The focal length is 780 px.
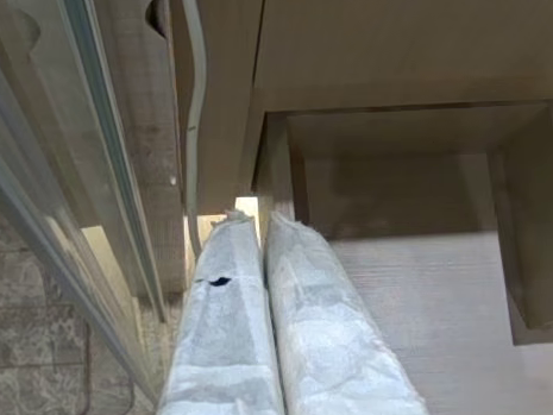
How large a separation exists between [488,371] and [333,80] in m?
0.361

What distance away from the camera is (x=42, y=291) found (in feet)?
3.148

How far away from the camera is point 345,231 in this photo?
0.801 m

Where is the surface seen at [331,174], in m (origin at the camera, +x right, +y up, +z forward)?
(0.052, 0.033, 0.813)

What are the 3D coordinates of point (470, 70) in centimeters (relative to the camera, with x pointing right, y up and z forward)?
(13.7, 9.8, 59.3)

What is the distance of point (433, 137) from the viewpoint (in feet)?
2.544

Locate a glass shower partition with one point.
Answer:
[1, 137]

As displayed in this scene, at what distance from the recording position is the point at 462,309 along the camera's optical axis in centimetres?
79.5

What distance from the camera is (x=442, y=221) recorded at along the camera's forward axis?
0.817m

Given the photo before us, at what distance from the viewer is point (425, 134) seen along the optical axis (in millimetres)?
765

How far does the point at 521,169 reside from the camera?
2.550 feet

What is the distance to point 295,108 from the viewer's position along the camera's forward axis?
0.633 metres
